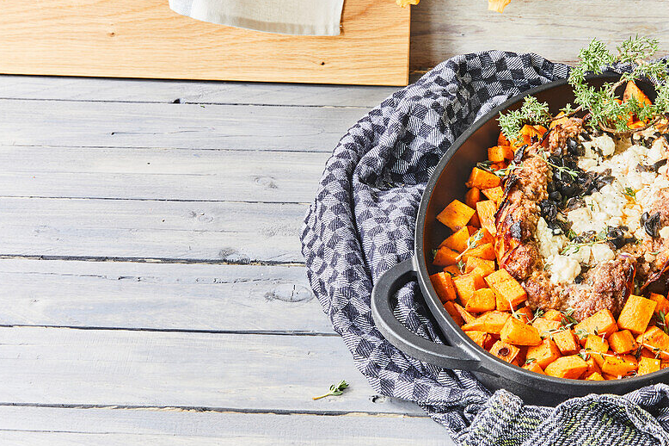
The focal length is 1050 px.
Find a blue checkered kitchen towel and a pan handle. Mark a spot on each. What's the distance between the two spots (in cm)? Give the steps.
Blue checkered kitchen towel: pixel (487, 426), depth ≈ 76.8 cm
Pan handle: pixel (404, 332), depth ≈ 78.2 cm
Gap across the image ≈ 9.0 cm
Depth gap = 78.2 - 76.8 = 1.4 cm
Distance = √(gap across the image² + depth gap²) = √(9.0² + 1.4²) = 9.1 cm
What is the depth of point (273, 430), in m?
0.814
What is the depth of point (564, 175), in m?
0.866
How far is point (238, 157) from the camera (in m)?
1.067
